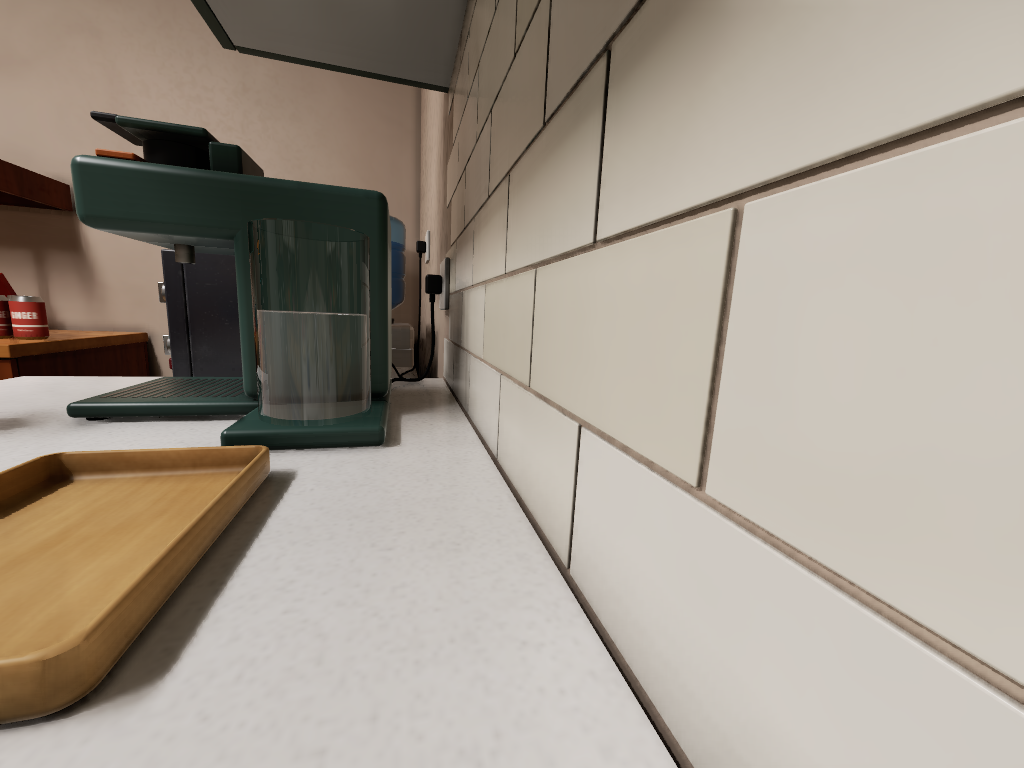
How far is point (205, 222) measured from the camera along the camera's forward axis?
1.275ft

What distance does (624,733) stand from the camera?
0.122 meters

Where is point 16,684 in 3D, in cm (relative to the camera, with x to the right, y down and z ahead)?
(-13.9, 8.4, 11.2)

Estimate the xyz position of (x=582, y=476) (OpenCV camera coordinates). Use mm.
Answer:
(31, 41, 175)

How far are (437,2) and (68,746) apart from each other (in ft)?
2.202

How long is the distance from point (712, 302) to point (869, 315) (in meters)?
0.037

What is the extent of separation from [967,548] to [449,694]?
0.453 ft

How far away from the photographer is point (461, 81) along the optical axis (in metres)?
0.533

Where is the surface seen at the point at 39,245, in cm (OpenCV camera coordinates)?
(-171.0, -50.1, 144.7)

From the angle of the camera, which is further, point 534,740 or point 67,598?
point 67,598

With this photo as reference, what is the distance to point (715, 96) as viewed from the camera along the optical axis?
3.98 inches

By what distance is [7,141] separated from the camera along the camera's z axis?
1.378m

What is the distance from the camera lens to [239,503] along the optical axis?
234 millimetres

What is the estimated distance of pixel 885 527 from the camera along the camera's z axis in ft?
0.215

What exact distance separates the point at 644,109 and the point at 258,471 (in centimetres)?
29.1

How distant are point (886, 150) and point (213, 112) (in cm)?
211.6

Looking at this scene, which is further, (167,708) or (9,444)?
(9,444)

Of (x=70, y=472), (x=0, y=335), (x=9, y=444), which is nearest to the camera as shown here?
(x=70, y=472)

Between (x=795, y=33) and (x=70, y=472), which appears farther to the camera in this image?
(x=70, y=472)

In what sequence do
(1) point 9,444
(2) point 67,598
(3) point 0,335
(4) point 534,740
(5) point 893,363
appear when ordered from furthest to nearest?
(3) point 0,335
(1) point 9,444
(2) point 67,598
(4) point 534,740
(5) point 893,363

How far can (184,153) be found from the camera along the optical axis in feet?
1.378

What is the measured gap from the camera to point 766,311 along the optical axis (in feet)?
0.285

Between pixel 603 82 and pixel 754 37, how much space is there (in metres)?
0.081
